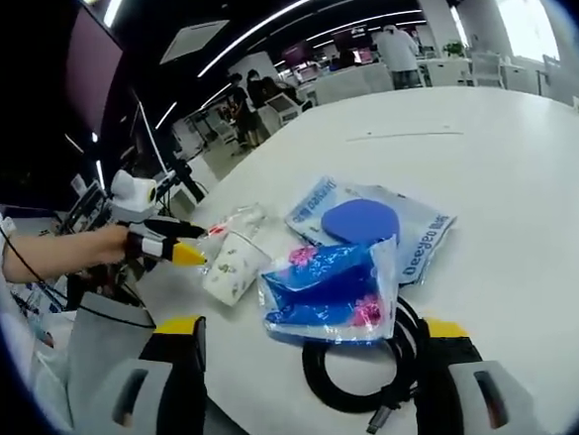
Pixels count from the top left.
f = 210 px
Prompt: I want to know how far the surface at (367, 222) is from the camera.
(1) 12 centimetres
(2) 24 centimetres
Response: (2)

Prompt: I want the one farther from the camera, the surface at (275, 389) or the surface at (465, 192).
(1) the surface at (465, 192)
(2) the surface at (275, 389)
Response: (1)

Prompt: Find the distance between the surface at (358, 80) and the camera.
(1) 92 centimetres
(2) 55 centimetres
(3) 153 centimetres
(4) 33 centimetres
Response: (1)

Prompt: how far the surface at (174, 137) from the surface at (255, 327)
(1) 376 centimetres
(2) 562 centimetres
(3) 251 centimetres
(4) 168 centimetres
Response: (2)

